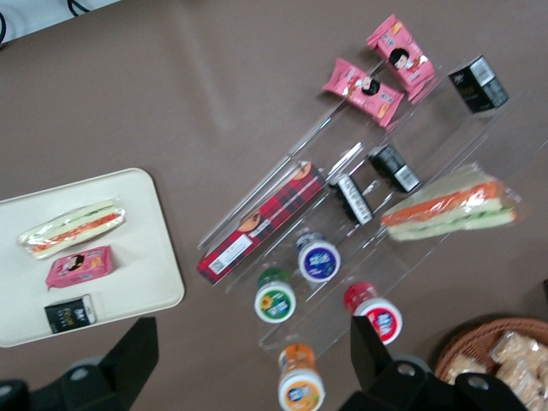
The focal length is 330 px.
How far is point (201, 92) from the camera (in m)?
0.578
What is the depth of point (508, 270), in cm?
63.1
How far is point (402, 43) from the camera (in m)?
0.511
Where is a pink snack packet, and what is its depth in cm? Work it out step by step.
Location: (351, 83)
Endpoints: (332, 74), (395, 111)
Span in pixels = √((395 − 332)² + (111 − 74)²) = 73 px
Actual span ≈ 11.8 cm
Depth = focal length × actual span ÷ span in pixels = 330 × 11.8 ÷ 73 = 53.3 cm
